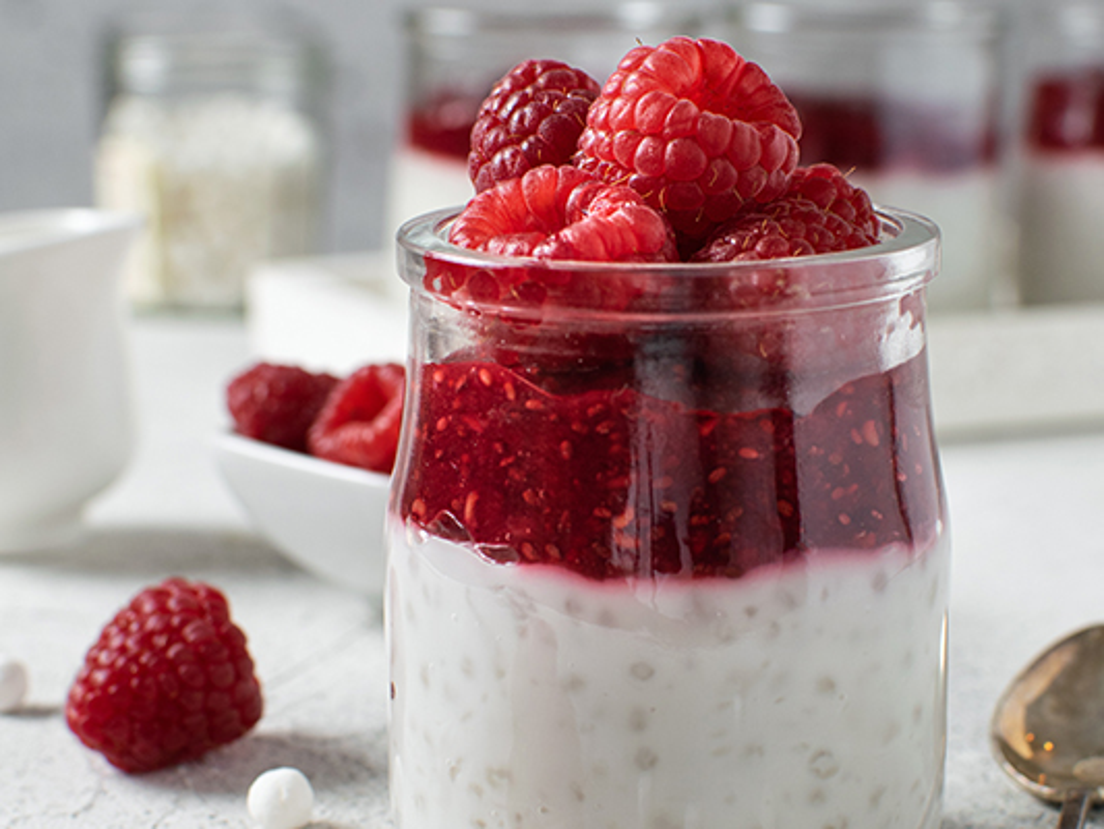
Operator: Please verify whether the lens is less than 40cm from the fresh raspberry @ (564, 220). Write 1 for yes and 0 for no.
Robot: 1
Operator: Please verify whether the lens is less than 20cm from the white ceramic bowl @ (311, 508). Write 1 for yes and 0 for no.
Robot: 0
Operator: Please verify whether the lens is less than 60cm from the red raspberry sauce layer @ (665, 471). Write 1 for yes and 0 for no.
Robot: 1
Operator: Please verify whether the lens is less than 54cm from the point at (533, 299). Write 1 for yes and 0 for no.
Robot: 1
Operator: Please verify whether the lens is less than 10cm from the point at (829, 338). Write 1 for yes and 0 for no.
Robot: 0
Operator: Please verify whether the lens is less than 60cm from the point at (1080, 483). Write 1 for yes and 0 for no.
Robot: 1
